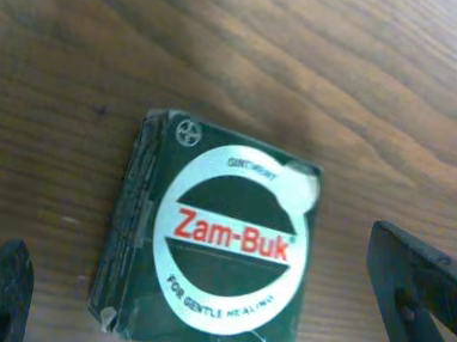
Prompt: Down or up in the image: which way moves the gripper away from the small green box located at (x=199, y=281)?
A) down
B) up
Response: B

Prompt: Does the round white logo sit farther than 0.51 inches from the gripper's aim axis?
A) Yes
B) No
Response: A

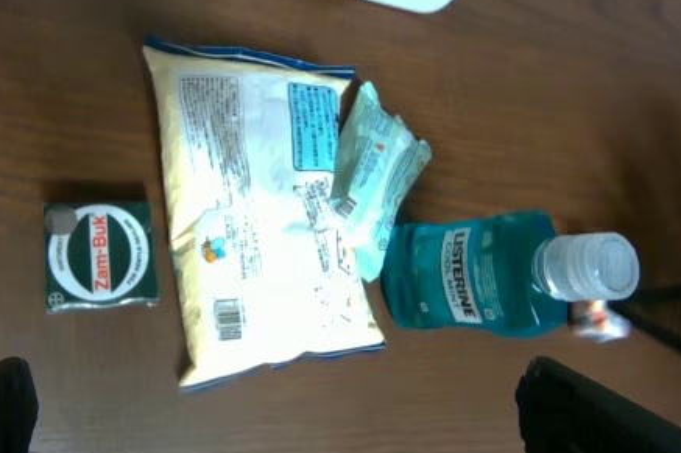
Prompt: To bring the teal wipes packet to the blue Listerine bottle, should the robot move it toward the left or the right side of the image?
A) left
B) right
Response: B

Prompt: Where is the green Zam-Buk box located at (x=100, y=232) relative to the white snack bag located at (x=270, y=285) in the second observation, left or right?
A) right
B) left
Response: B

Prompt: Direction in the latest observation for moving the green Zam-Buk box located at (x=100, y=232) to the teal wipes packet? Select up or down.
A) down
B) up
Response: B

